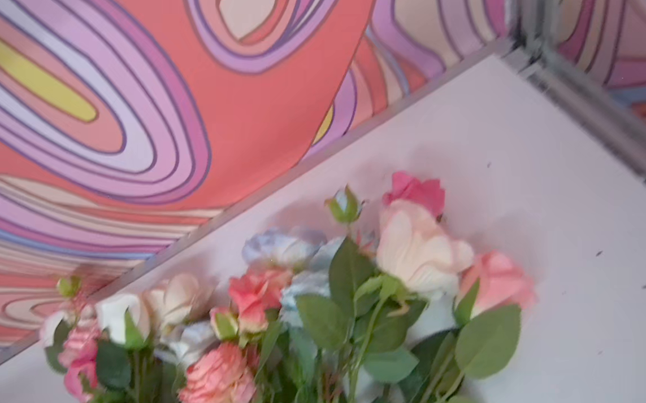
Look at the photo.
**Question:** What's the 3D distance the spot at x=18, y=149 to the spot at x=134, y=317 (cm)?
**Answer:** Measured in 3D, the distance from the spot at x=18, y=149 to the spot at x=134, y=317 is 20.4 cm.

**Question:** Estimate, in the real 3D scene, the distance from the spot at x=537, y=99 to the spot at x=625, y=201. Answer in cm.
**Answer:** A straight line from the spot at x=537, y=99 to the spot at x=625, y=201 would be 12.6 cm long.

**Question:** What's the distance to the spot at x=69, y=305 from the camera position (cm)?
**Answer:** From where the picture was taken, the spot at x=69, y=305 is about 45.2 cm away.

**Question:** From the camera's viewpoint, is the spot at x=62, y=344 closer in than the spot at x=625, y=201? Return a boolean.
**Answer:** false

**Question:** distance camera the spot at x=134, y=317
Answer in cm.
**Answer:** Along the camera's viewing axis, the spot at x=134, y=317 is 36.1 cm out.

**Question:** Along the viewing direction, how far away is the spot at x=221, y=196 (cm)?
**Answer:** The distance from the camera to the spot at x=221, y=196 is 50.1 cm.

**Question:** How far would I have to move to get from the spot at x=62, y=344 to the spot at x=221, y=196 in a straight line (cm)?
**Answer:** The spot at x=62, y=344 and the spot at x=221, y=196 are 23.8 cm apart.

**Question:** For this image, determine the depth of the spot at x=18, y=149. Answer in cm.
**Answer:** Seen from the camera, the spot at x=18, y=149 lies at a depth of 37.9 cm.

